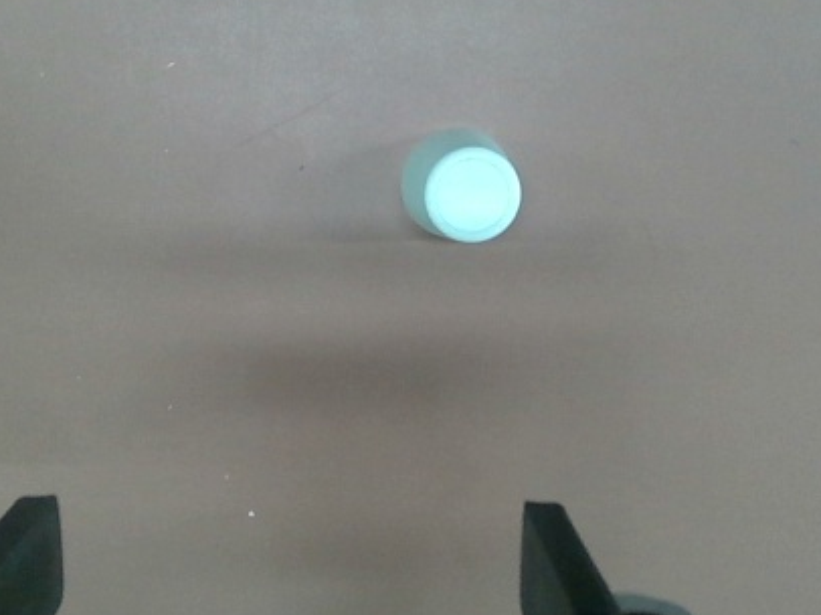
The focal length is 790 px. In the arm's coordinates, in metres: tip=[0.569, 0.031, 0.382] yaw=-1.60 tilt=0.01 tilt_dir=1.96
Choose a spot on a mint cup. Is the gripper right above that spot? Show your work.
Mint cup: at (464, 189)
Going straight down, the gripper lands at: (337, 254)
Gap right in the picture ≈ 0.076 m
Gap up in the picture ≈ 0.050 m
Picture right, in the arm's axes = (cos(yaw), sin(yaw)) = (cos(-1.60), sin(-1.60)) = (-0.029, -1.000)
Picture up, in the arm's axes = (-sin(yaw), cos(yaw)) = (1.000, -0.029)
Move = gap right · picture right + gap up · picture up = 0.076 · (-0.029, -1.000) + 0.050 · (1.000, -0.029) = (0.048, -0.077) m
Target = tip + move = (0.569, 0.031) + (0.048, -0.077) = (0.617, -0.046) m
Length of the move = √(0.048² + (-0.077)²) = 0.091 m
Lined up (within 0.02 m)? 0.091 ≥ 0.02, so no
